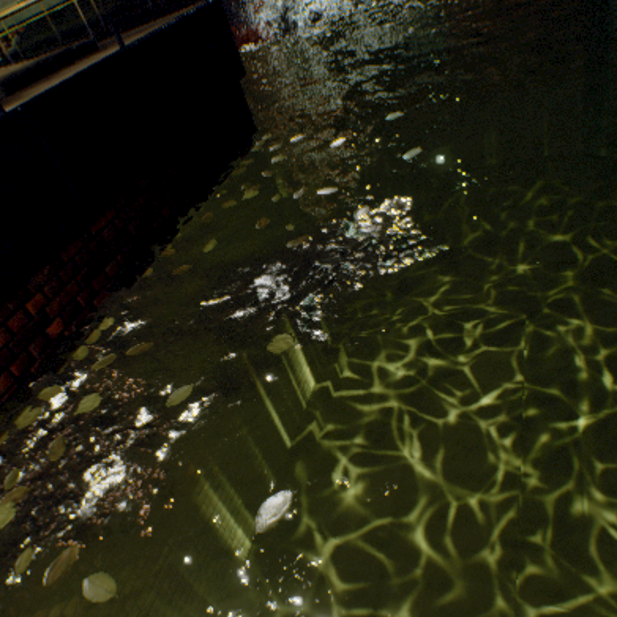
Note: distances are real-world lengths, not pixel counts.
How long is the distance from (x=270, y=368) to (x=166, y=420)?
1741mm

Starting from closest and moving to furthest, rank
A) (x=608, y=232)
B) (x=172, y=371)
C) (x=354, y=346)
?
(x=172, y=371) → (x=354, y=346) → (x=608, y=232)

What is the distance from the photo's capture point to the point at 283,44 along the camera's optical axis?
9.47m

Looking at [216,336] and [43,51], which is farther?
[43,51]

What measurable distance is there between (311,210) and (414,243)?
8.45 feet

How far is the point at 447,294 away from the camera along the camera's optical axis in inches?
334

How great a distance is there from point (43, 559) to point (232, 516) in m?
2.10

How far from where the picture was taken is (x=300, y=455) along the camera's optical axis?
569 centimetres

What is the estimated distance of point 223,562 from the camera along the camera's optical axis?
4537 mm

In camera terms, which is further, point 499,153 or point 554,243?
point 499,153

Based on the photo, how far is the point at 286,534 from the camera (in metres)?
5.21

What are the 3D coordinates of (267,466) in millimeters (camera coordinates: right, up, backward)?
(-458, -1713, -5346)

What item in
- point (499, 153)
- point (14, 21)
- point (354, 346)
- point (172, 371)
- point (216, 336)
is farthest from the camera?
point (14, 21)

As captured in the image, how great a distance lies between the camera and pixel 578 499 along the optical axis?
5.46m

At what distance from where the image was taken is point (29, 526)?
2791 mm

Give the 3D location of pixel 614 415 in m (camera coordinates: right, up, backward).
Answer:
(3.63, -1.30, -6.23)

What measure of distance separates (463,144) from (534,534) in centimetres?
695

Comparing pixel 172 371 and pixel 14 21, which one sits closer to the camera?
pixel 172 371

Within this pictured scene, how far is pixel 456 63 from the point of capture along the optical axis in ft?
29.1

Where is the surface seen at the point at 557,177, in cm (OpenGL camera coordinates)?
(430, 225, -924)

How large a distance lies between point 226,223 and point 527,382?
4522 mm

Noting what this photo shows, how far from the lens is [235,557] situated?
473cm

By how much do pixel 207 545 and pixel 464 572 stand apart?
258cm
